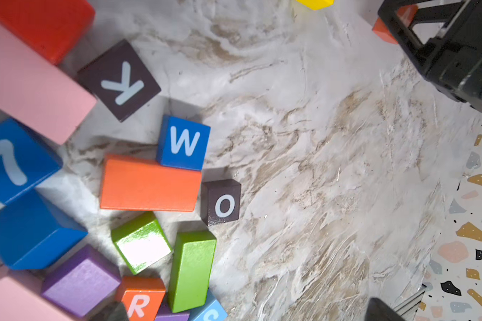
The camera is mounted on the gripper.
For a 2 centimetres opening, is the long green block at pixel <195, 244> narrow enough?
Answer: nope
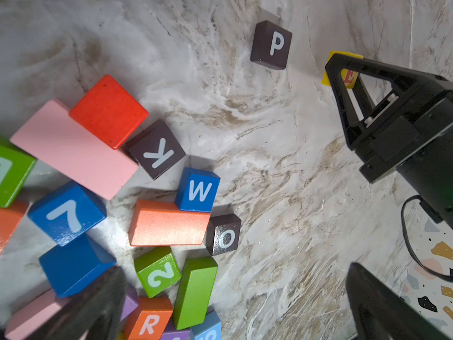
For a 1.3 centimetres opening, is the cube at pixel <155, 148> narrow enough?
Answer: nope
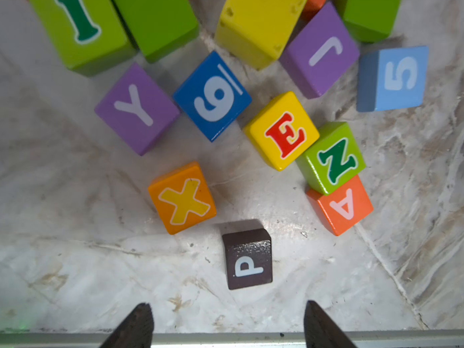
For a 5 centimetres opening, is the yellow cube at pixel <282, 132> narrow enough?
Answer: yep
